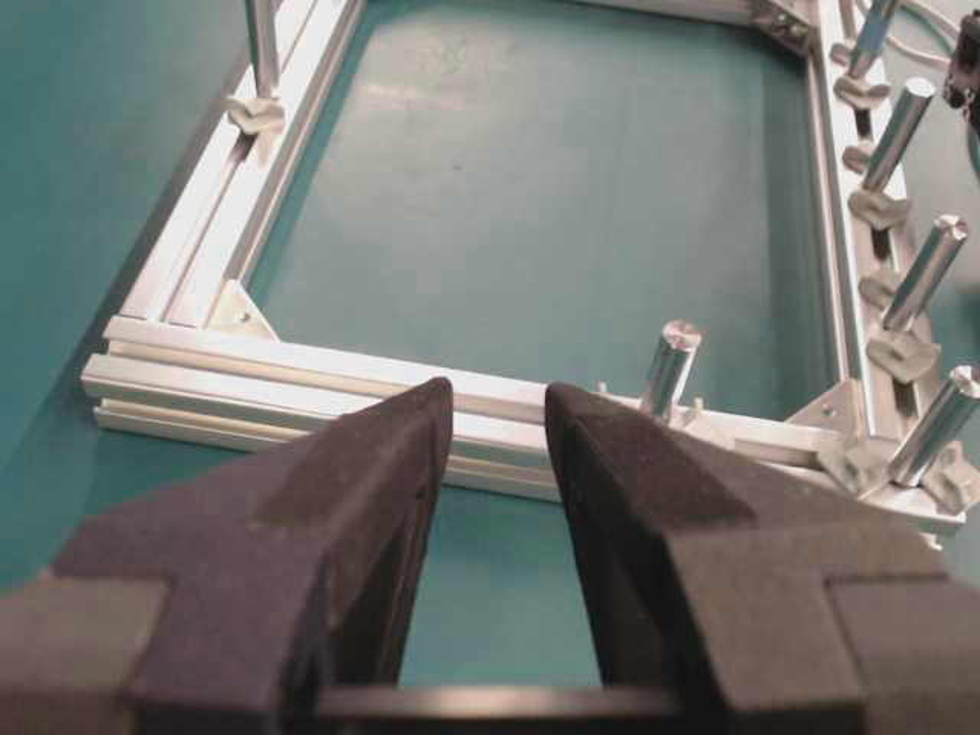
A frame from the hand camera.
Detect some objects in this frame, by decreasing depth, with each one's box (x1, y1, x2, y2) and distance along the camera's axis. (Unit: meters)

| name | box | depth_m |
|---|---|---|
| metal rod | [847, 0, 900, 80] | 0.485 |
| metal rod | [245, 0, 280, 98] | 0.425 |
| metal rod | [862, 77, 936, 191] | 0.388 |
| aluminum profile frame | [83, 0, 965, 534] | 0.352 |
| metal rod | [884, 214, 968, 331] | 0.335 |
| metal rod | [640, 320, 703, 420] | 0.298 |
| metal rod | [888, 366, 980, 487] | 0.294 |

